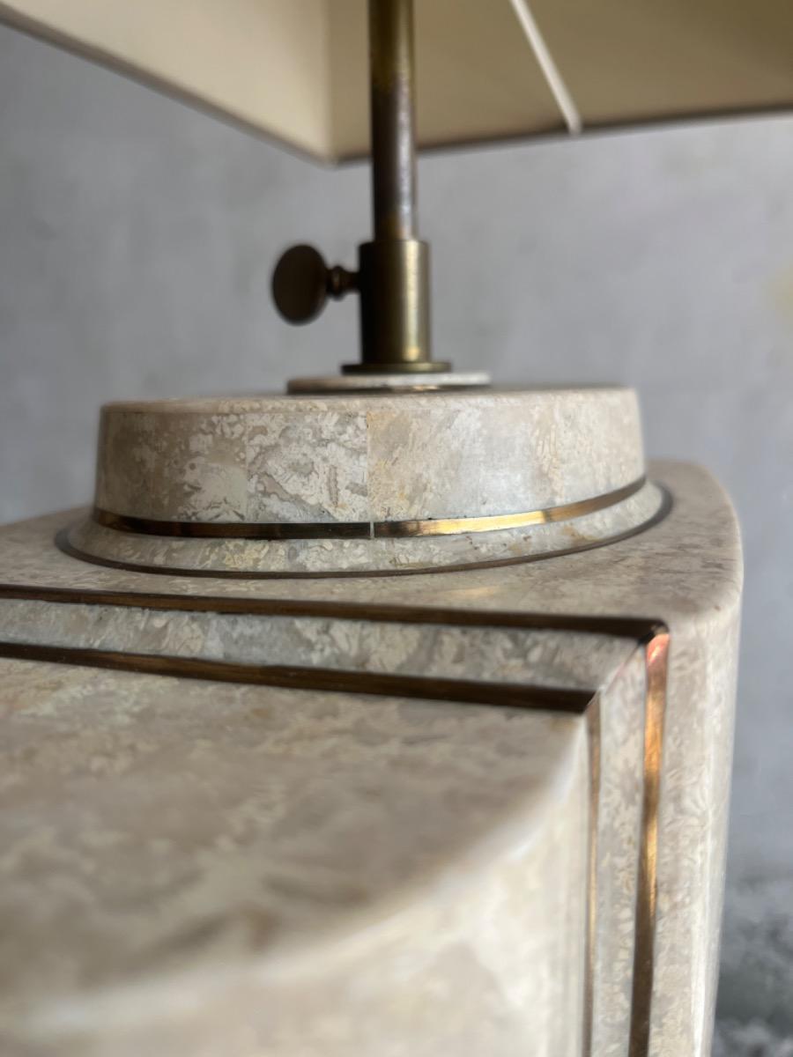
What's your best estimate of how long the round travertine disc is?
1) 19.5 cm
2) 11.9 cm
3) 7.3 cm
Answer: 2
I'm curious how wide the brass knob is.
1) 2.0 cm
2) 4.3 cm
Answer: 1
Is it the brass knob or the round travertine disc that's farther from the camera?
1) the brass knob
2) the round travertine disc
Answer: 1
